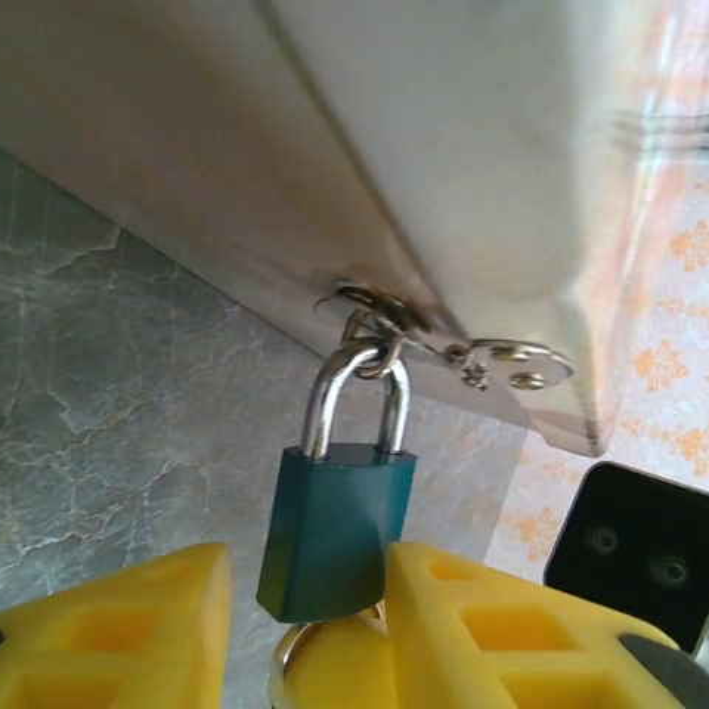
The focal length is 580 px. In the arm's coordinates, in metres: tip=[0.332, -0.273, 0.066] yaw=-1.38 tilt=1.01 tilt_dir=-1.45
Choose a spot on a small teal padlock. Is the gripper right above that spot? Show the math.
Small teal padlock: pixel (337, 529)
Spot straight below the gripper: (87, 458)
Offset right in the picture ≈ 0.000 m
Offset up in the picture ≈ 0.012 m, ignoring height (the point only appears below the landing spot because of the viewpoint)
Picture right, in the arm's axes = (cos(yaw), sin(yaw)) = (cos(-1.38), sin(-1.38)) = (0.190, -0.982)
Picture up, in the arm's axes = (-sin(yaw), cos(yaw)) = (0.982, 0.190)
Move = offset right * picture right + offset up * picture up = 0.000 * (0.190, -0.982) + 0.012 * (0.982, 0.190) = (0.012, 0.002) m
Goal = tip + move = (0.332, -0.273) + (0.012, 0.002) = (0.344, -0.271) m
Length of the move = sqrt(0.012^2 + 0.002^2) = 0.012 m
Lined up (within 0.02 m)? 0.012 < 0.02, so yes
